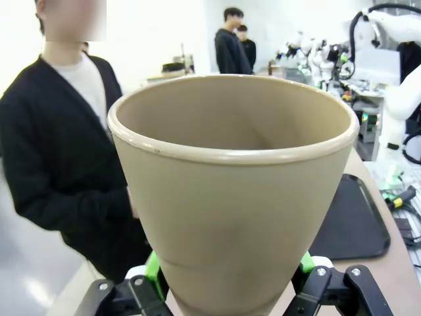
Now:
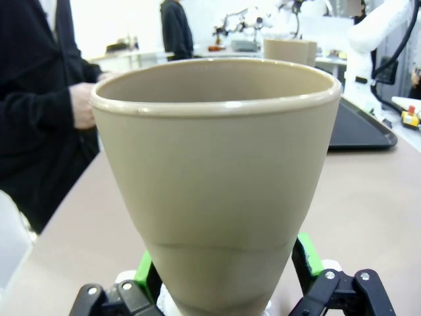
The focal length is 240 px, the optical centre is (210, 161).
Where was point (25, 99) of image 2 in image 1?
[92, 199]
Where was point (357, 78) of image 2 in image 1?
[389, 144]
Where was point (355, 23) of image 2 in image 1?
[401, 56]
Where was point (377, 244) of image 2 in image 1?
out of view
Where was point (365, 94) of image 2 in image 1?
[396, 159]
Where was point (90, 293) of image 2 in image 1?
on the gripper
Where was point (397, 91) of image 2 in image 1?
out of view
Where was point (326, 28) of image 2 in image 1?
[373, 60]
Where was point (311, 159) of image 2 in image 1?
on the gripper
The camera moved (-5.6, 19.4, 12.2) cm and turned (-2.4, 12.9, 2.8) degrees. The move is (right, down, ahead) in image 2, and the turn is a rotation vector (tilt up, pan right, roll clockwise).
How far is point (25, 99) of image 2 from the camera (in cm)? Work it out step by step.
In image 1: (92, 199)
Lens distortion: too large to triangulate
Estimated depth ≈ 32.3 cm
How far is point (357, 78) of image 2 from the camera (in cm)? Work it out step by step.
In image 1: (389, 144)
Lens distortion: too large to triangulate
Estimated depth ≈ 77.9 cm
